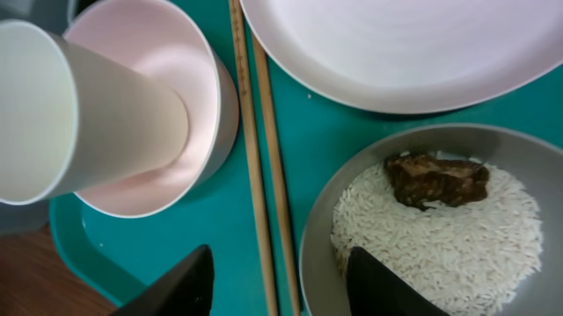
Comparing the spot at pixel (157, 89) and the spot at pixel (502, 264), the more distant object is the spot at pixel (157, 89).
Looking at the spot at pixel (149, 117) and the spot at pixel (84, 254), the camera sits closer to the spot at pixel (149, 117).
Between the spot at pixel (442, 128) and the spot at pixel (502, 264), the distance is 3.0 in.
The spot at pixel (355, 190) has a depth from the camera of 5.7 in.
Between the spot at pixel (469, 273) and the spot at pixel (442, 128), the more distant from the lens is the spot at pixel (469, 273).
